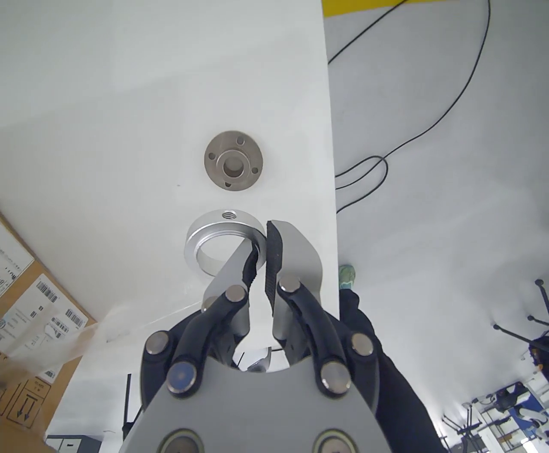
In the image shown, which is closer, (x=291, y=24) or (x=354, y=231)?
(x=291, y=24)

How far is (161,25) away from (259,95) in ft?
0.281

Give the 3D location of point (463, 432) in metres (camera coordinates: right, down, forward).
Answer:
(3.073, 3.145, 2.698)

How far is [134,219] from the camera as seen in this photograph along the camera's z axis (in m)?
0.227

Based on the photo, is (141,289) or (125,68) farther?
(141,289)

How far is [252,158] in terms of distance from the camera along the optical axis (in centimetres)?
18.8

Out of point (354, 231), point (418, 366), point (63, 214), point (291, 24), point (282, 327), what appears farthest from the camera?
point (418, 366)

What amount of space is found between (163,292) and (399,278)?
1.308m

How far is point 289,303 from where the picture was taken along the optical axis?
0.262 feet

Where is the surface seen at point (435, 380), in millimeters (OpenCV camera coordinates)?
(1742, 1554, 1928)

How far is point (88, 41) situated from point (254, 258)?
0.205 metres

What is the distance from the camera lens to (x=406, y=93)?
71.7cm

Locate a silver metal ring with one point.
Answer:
(194, 250)

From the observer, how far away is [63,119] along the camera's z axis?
0.167 metres

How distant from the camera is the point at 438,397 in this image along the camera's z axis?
2183 mm

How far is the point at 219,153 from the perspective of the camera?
185mm

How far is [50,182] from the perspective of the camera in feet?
0.643

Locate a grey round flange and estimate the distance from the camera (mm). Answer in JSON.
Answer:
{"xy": [213, 159], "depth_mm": 188}

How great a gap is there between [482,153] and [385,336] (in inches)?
51.53
